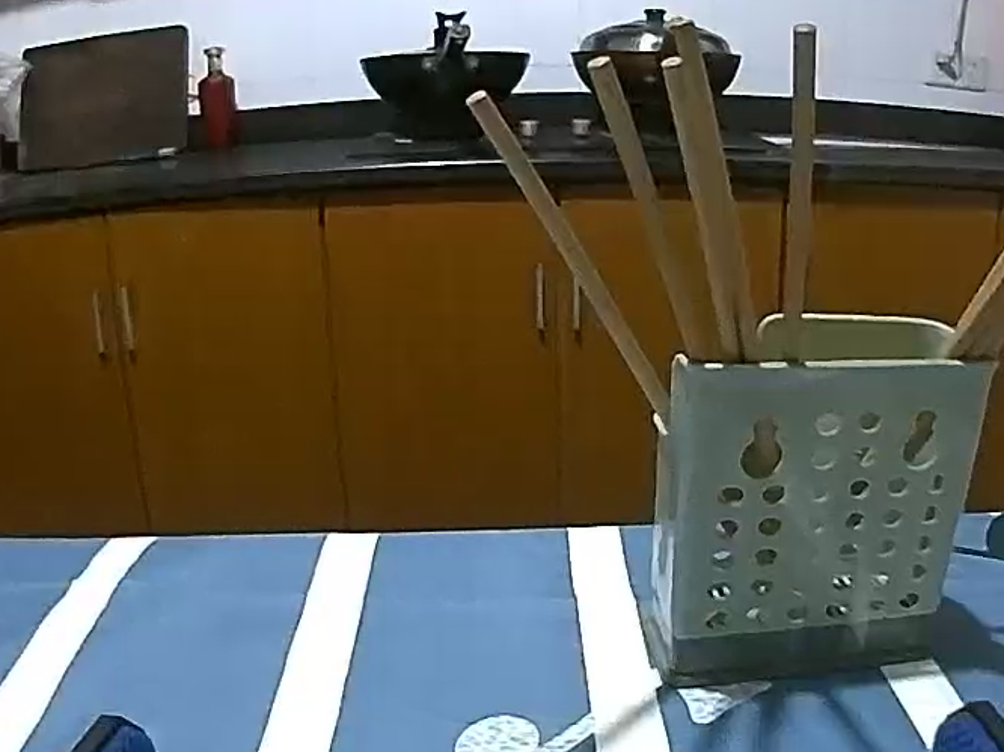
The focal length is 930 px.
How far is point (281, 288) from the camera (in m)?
1.477
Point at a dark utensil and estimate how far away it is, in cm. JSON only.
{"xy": [436, 80], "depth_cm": 152.9}
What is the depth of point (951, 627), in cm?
41.9
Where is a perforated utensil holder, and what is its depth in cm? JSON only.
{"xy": [813, 489], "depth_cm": 35.7}
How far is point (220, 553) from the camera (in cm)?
48.3
